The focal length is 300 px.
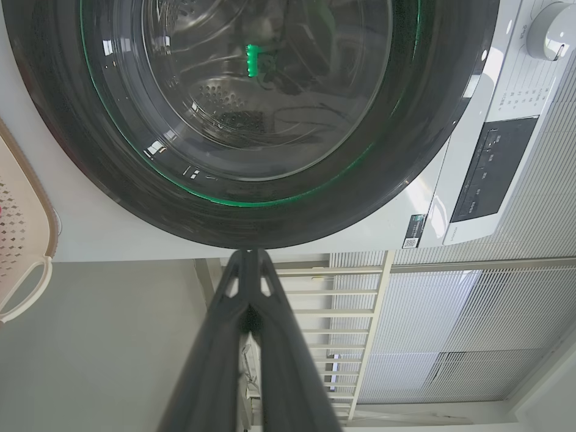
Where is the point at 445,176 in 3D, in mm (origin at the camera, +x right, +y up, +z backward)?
(205, 51, -413)

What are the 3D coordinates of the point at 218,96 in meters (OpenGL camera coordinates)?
(-0.086, 0.151, -0.362)

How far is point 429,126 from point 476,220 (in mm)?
219

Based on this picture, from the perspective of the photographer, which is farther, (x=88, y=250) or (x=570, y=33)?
(x=88, y=250)

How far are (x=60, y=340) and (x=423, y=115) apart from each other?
2.424 ft

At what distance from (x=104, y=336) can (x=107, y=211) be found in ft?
1.57

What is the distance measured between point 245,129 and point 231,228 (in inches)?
5.13

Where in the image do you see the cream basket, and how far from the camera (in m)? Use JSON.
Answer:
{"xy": [3, 178], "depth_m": 0.340}

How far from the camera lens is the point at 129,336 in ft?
2.71

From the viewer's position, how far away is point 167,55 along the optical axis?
33.1 cm

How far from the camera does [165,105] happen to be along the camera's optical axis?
1.144 feet

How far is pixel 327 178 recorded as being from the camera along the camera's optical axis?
369 millimetres

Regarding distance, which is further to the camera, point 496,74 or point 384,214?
point 384,214

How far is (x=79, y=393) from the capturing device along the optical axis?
23.55 inches

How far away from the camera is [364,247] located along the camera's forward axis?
0.47m

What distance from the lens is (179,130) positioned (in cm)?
36.2

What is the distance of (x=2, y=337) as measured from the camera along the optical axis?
416 mm

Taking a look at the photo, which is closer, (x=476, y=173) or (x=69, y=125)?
(x=69, y=125)
